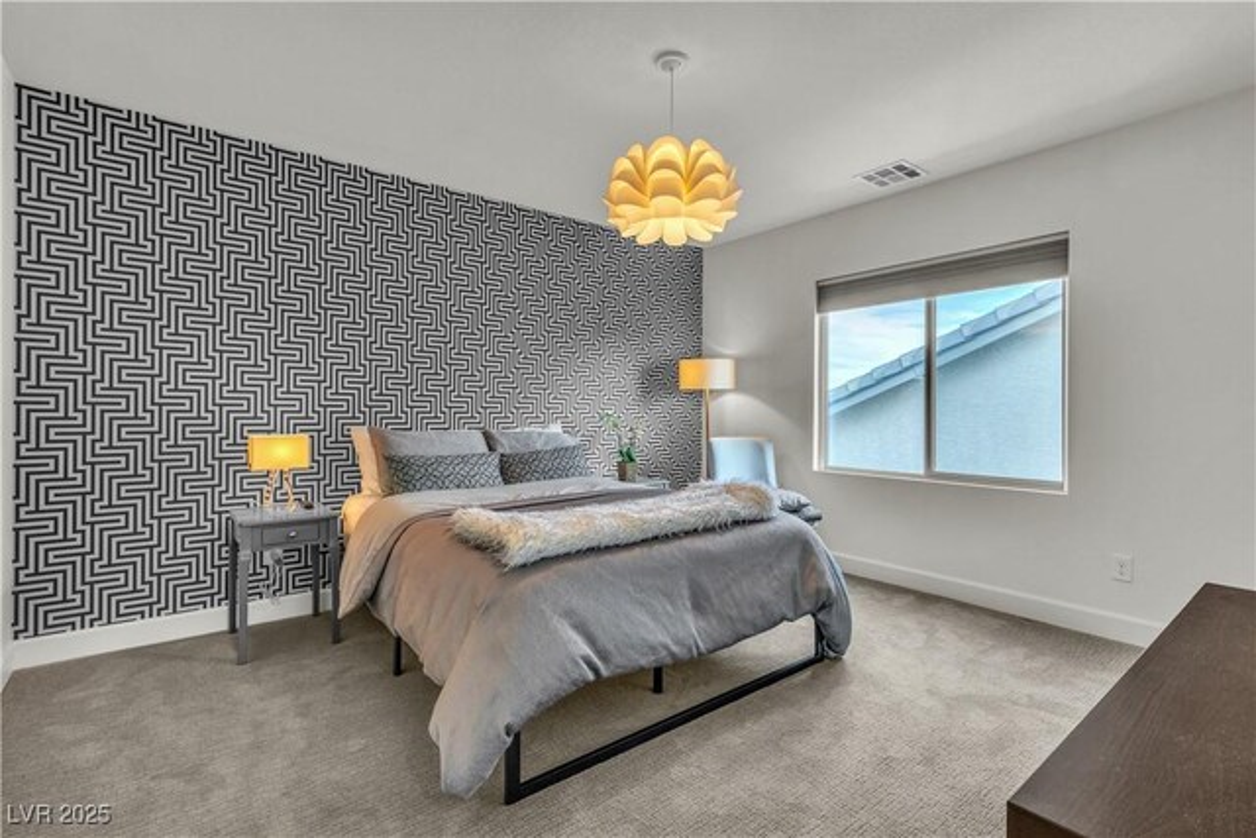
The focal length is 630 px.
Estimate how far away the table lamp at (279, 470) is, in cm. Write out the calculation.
Edges: (272, 433), (272, 507)
Physical size ≈ 35.5 cm
Size in the image = 507 - 433 = 74 px
Distance from the camera = focal length × physical size / size in the image = 630 × 35.5 / 74 = 302.2 cm
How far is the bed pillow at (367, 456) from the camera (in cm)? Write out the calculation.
Edges: (361, 426), (374, 495)
Physical size ≈ 39.5 cm
Size in the image = √((374 - 361)² + (495 - 426)²) = 70 px
Distance from the camera = focal length × physical size / size in the image = 630 × 39.5 / 70 = 355.5 cm
